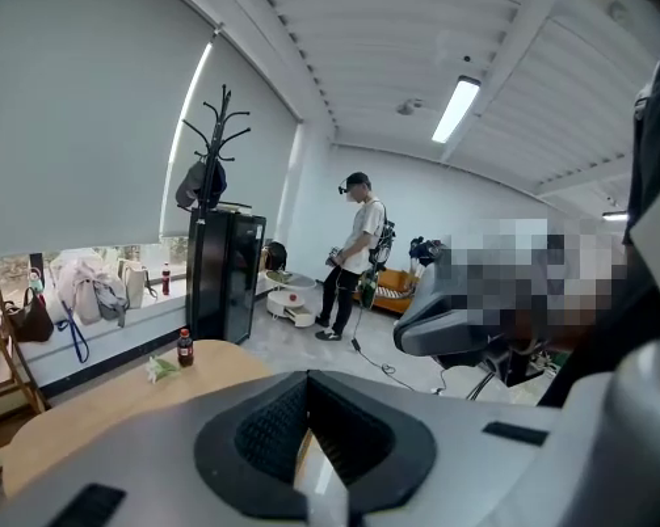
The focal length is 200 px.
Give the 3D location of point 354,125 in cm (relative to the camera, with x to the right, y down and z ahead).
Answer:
(46.8, -230.6, 296.7)

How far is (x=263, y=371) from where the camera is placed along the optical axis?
737 mm

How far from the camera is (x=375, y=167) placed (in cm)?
332.4

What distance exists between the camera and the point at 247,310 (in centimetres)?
146.6

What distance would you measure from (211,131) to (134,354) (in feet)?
5.802

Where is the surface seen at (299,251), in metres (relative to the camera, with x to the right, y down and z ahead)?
(-0.499, -0.210, 3.269)

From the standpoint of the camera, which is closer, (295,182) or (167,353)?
(167,353)

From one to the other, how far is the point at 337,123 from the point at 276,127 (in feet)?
4.706

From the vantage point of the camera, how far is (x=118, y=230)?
0.806 m

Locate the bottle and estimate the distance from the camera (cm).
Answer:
(183,346), 56.9 cm

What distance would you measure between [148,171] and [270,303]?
1700mm

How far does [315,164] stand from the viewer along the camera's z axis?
2990 mm

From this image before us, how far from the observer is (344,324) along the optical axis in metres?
1.978

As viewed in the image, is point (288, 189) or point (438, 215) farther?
point (438, 215)

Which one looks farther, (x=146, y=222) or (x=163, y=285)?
(x=163, y=285)

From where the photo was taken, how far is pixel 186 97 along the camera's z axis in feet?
3.100

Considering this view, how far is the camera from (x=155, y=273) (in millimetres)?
1229

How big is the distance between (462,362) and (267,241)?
2.656 meters
